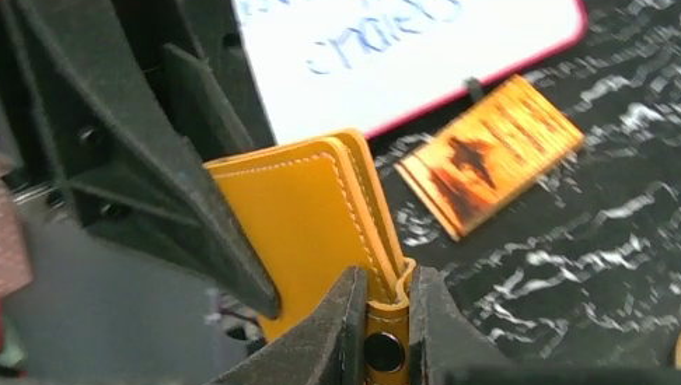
<question>Is the spot at pixel (250, 213) less than 270 mm out from the lens?
(1) No
(2) Yes</question>
<answer>2</answer>
<question>Between the spot at pixel (471, 305) and the spot at pixel (250, 213), how far is it?
(1) 452 mm
(2) 717 mm</question>
<answer>1</answer>
<question>Is the spot at pixel (471, 305) or the spot at pixel (332, 97) the nearer one?
(1) the spot at pixel (332, 97)
(2) the spot at pixel (471, 305)</question>
<answer>2</answer>
<question>Am I right that the spot at pixel (248, 196) is closer to the camera than the spot at pixel (571, 237), or not?
(1) No
(2) Yes</question>
<answer>2</answer>
<question>Find the distance between the spot at pixel (535, 175) and the camera.
(1) 1212 mm
(2) 317 mm
(3) 620 mm
(4) 162 mm</question>
<answer>3</answer>
<question>Distance from the spot at pixel (571, 237) to the spot at pixel (332, 97)?
(1) 302 mm
(2) 148 mm</question>
<answer>1</answer>
<question>Depth estimate for the spot at pixel (425, 119), please.
(1) 323 mm
(2) 710 mm
(3) 1052 mm
(4) 478 mm</question>
<answer>2</answer>
<question>how far away is the spot at pixel (248, 196) from the spot at pixel (425, 119)
(1) 358 mm
(2) 856 mm
(3) 553 mm</question>
<answer>3</answer>
